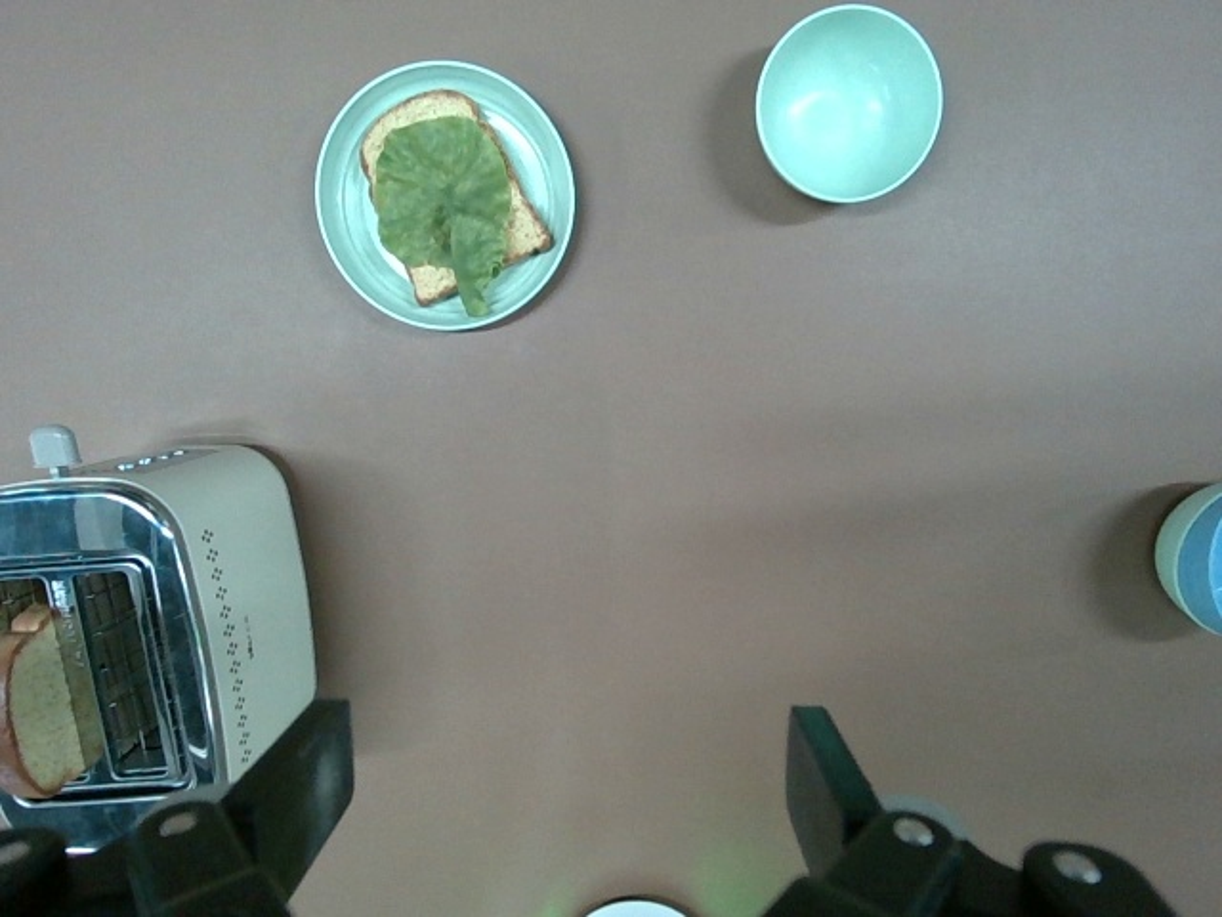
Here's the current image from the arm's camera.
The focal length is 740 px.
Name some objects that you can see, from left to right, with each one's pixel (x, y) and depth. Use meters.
1. bread slice: [44, 744]; 0.452 m
2. silver toaster: [174, 579]; 0.457 m
3. green lettuce leaf: [442, 186]; 0.560 m
4. bread slice: [527, 234]; 0.571 m
5. mint green plate: [531, 140]; 0.574 m
6. mint green bowl: [850, 100]; 0.573 m

